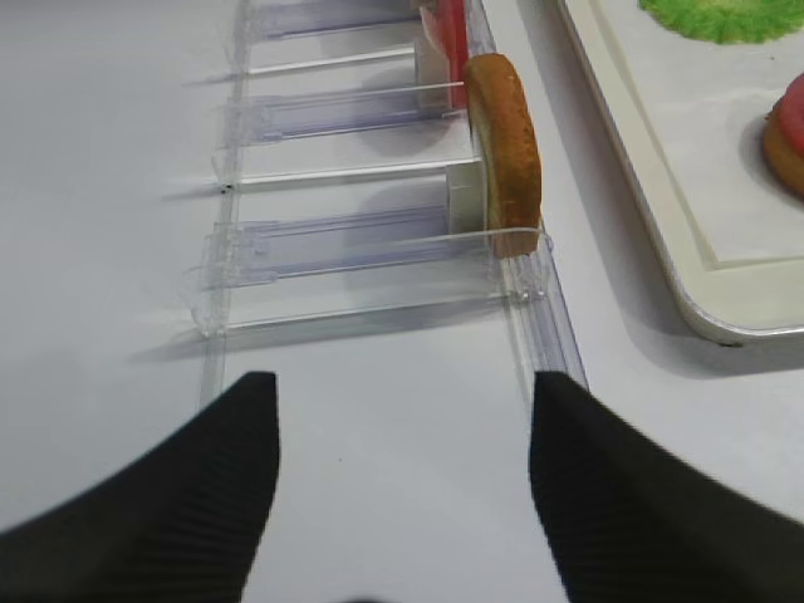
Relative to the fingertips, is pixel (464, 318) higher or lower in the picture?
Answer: higher
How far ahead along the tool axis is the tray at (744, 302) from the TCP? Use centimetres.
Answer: approx. 17.9 cm
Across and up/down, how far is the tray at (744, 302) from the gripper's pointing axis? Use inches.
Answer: right by 6.7 in and down by 2.2 in
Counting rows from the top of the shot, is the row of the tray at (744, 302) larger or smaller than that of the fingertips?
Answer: smaller
